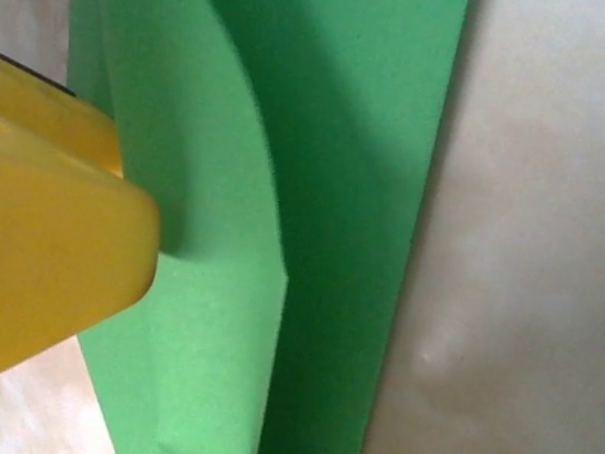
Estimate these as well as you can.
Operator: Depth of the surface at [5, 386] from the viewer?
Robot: Approximately 18.1 cm.
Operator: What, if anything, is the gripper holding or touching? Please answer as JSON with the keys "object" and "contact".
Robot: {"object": "folded green sheet that looks like paper or card", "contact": "the yellow finger is over or against the sheet, but it isn't clear whether it is gripping it"}
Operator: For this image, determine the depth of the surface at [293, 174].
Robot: 9.5 cm from the camera.
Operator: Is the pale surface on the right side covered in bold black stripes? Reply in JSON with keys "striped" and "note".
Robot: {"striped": false, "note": "The surface has no bold black stripes; it is a pale beige with soft, blotchy mottling."}
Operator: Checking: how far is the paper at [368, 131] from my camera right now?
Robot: About 8.6 cm from the camera.
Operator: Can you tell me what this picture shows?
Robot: A close-up of a folded green sheet, like paper or card, lying on a pale mottled surface, with a rounded yellow gripper finger reaching in from the left.
